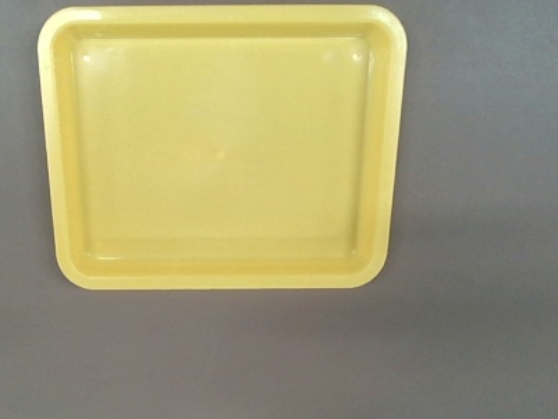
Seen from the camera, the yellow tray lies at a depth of 53.5 cm.
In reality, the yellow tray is 33.2 cm wide.
